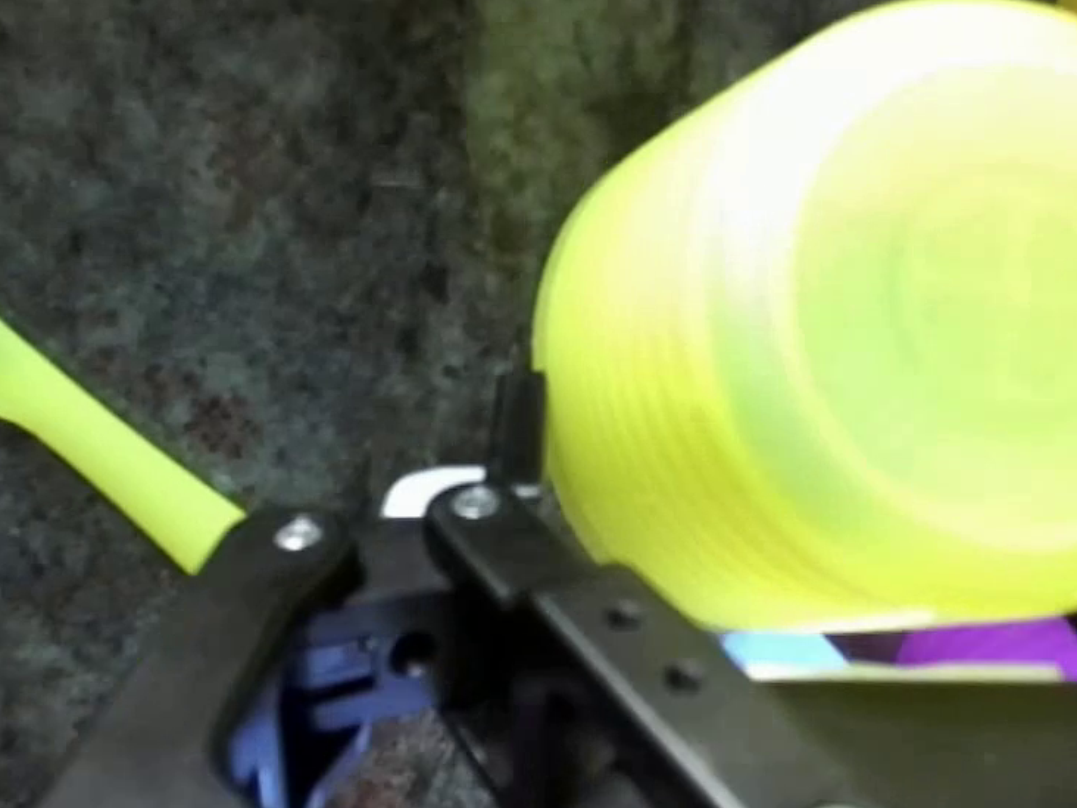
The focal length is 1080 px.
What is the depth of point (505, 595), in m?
0.101
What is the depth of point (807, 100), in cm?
11.2
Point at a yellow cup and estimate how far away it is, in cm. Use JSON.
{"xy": [910, 306], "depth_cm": 10.9}
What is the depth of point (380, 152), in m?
0.193
